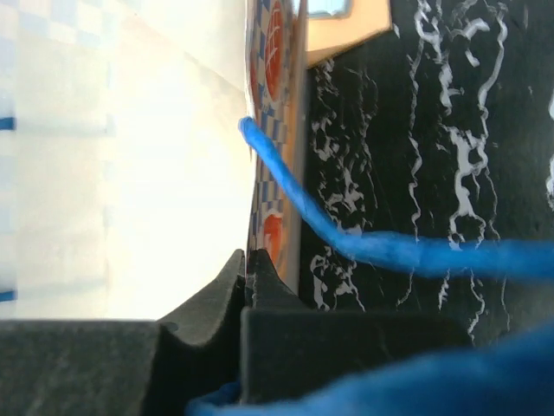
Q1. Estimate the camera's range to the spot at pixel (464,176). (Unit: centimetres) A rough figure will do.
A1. 27 cm.

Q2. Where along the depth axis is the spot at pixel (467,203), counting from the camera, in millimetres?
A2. 267 mm.

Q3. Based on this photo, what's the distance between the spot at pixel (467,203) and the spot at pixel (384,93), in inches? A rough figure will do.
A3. 4 in.

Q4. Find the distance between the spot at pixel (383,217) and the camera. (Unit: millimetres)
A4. 317 mm.

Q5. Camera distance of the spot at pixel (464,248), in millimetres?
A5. 269 mm.

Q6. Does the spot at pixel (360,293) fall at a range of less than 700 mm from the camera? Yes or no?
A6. Yes.

